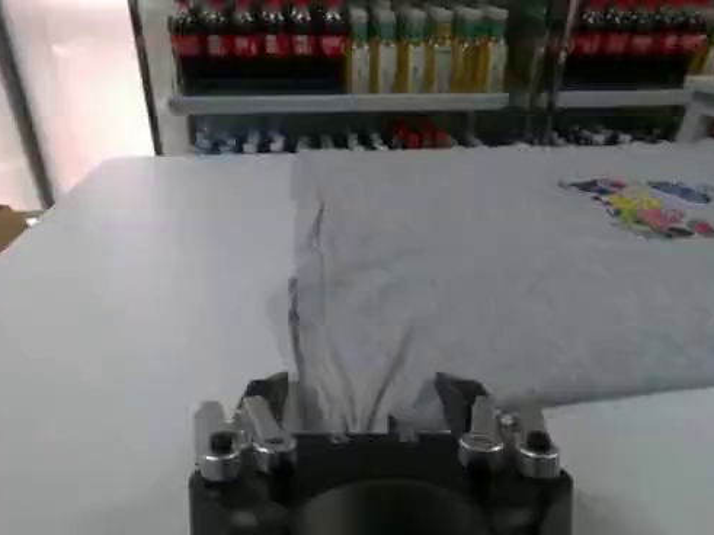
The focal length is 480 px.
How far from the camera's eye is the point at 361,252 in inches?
13.89

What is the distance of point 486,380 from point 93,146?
1.978 meters

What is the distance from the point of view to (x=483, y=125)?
1.484 meters

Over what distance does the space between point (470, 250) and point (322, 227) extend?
0.386ft

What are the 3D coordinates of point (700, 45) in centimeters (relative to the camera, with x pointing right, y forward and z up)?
(93.2, 134.6, 60.3)

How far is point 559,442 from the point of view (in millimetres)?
206

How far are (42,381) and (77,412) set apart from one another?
0.033 m

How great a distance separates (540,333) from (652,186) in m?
0.315

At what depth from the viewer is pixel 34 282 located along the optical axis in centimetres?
30.4

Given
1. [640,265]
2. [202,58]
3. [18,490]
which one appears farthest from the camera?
[202,58]

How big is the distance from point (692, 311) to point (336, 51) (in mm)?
1104

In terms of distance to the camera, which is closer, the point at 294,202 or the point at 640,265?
the point at 640,265

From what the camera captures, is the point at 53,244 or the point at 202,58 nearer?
the point at 53,244

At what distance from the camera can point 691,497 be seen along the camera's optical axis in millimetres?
185

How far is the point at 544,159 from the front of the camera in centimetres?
56.4

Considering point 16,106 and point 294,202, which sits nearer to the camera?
point 294,202

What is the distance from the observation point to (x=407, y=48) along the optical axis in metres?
1.232

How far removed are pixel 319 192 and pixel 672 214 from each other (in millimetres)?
314

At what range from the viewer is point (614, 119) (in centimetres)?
156.7

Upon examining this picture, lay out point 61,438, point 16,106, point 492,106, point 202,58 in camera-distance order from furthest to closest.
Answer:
point 16,106 > point 492,106 > point 202,58 > point 61,438

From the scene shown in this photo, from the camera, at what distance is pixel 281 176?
0.492 m

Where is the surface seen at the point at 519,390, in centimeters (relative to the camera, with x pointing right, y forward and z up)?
(7.8, 23.3, -5.9)

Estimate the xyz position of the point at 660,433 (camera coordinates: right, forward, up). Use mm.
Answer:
(132, 213, -73)
